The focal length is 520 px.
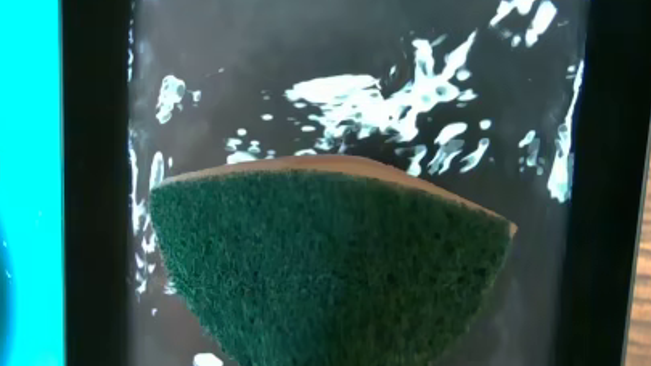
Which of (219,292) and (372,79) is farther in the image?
(372,79)

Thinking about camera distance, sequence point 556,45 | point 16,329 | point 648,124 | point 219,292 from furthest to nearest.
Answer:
1. point 16,329
2. point 556,45
3. point 648,124
4. point 219,292

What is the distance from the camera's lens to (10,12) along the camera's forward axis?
0.684ft

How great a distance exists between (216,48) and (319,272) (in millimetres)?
155

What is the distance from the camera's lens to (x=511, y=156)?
20.1cm

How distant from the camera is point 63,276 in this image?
0.574 feet

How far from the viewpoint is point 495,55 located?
7.85 inches

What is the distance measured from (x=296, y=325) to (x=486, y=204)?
5.84 inches

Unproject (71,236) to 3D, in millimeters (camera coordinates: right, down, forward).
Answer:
(-89, 19, 178)

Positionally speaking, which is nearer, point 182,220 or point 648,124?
point 182,220

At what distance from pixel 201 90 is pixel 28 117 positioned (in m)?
0.074

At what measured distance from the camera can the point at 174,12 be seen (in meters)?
0.205

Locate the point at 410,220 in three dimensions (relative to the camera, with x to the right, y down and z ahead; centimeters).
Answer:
(1.2, 0.5, 7.3)

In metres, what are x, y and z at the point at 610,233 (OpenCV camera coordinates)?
(0.094, 0.017, 0.174)

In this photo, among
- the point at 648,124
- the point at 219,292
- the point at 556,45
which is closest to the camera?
the point at 219,292

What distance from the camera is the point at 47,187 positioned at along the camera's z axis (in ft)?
0.698

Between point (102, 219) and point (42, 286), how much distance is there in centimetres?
5.2

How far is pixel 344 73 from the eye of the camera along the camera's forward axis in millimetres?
203

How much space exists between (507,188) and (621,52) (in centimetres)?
5.9

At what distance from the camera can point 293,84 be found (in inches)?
8.07

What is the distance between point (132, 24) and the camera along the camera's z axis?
20.6 centimetres

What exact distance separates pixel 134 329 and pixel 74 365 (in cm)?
3.4
